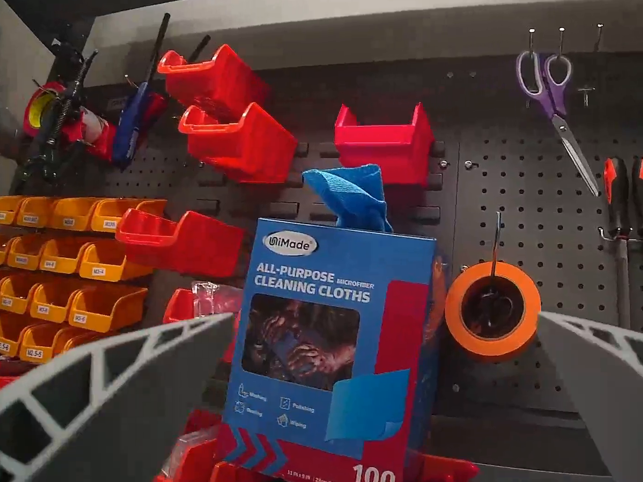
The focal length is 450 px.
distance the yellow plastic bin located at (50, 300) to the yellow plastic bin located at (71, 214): 6.0 inches
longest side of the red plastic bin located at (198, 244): 6.6 inches
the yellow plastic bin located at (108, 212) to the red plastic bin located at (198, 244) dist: 9.7 inches
